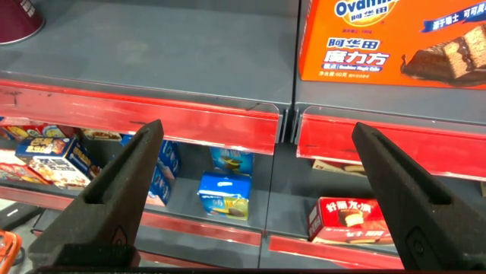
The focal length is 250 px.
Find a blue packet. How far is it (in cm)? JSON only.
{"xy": [224, 193], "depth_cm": 48.8}
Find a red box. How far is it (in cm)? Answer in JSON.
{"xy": [349, 217], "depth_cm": 48.1}
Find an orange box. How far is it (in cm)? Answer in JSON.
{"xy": [391, 38], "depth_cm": 19.1}
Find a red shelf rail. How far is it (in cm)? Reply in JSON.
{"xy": [137, 106], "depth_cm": 23.1}
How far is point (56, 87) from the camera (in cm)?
23.8
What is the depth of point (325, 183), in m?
0.637
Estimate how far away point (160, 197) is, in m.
0.560
